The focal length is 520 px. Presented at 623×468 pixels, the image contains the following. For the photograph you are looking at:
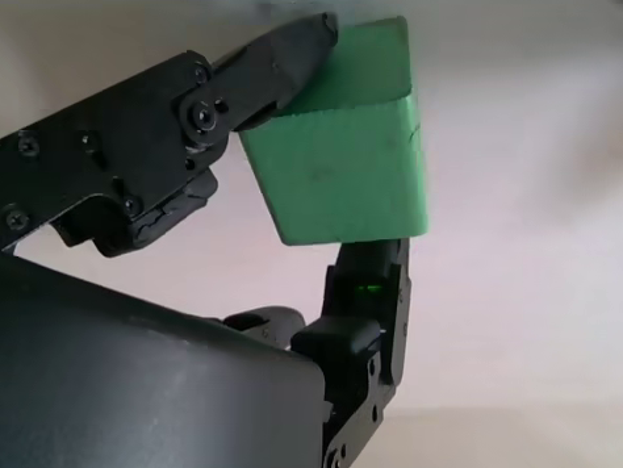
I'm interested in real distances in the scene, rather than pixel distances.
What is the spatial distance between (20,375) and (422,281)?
0.30m

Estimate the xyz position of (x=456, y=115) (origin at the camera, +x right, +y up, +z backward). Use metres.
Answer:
(0.058, 0.047, -0.209)

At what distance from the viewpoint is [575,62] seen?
0.19 m

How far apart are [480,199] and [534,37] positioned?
0.10 m

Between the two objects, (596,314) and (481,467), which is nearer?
(596,314)

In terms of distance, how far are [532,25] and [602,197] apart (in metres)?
0.12

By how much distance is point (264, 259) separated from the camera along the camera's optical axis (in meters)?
0.30

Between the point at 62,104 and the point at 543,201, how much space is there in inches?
8.92

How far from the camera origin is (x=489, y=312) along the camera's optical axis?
0.38 metres

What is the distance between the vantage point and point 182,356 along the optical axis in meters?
0.07

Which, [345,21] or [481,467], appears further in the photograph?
[481,467]

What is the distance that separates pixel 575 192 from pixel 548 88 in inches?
3.11

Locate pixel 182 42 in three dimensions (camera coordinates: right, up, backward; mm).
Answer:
(-45, 66, -176)

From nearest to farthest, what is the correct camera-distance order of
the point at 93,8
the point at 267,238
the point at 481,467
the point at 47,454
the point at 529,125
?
the point at 47,454 → the point at 93,8 → the point at 529,125 → the point at 267,238 → the point at 481,467

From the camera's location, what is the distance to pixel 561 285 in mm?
348

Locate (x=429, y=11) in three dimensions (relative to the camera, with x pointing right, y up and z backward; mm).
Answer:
(38, 72, -168)

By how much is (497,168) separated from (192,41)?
14.6 cm

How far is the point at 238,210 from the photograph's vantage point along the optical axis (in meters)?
0.26

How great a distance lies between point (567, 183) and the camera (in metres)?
0.25

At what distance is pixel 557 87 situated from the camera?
0.653ft

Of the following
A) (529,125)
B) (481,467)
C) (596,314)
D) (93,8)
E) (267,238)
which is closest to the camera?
(93,8)

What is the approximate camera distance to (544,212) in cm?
27.3

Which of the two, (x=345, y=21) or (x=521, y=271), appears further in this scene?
(x=521, y=271)
